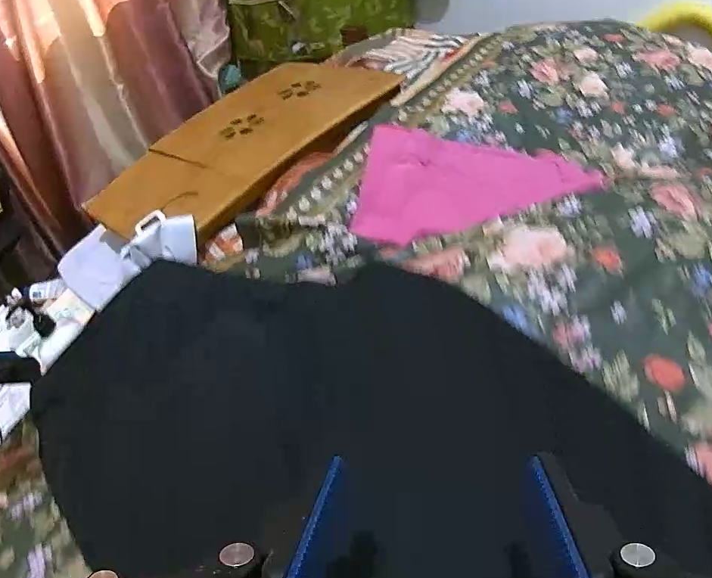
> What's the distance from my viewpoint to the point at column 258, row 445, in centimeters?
Around 21.8 cm.
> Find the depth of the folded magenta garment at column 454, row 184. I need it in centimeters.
Around 46.2 cm.
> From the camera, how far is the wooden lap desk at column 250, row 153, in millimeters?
Around 665 mm.
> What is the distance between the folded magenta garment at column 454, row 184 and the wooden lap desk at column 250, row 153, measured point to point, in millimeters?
Around 342 mm.
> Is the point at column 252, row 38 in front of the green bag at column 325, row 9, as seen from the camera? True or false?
False.
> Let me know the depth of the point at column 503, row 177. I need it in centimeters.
Around 46.5 cm.
